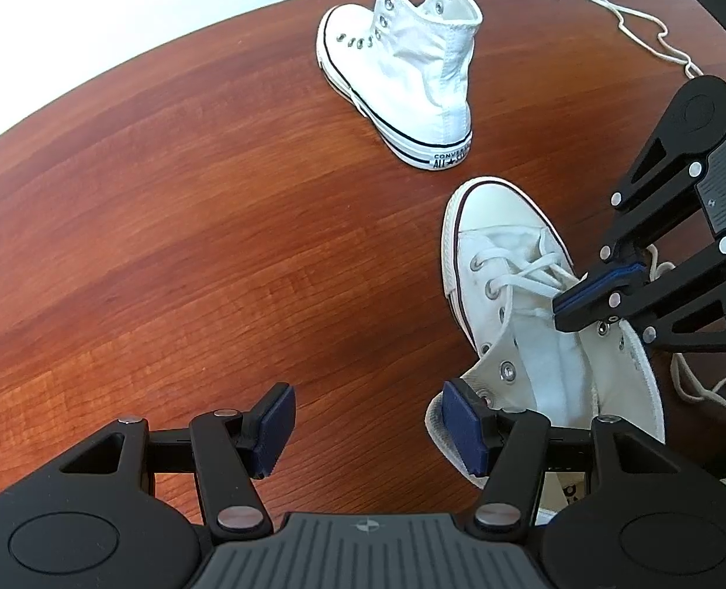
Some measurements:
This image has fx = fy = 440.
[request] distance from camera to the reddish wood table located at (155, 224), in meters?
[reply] The reddish wood table located at (155, 224) sits about 0.324 m away.
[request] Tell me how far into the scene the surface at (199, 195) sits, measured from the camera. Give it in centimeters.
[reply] Approximately 33.4 cm.
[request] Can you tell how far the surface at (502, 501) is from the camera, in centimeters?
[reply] I'd say 6.3 cm.
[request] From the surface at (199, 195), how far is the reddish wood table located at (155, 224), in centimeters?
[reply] Approximately 4.4 cm.
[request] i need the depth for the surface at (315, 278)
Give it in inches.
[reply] I'd say 11.6 in.
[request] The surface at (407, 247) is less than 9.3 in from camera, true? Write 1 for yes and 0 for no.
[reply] 0
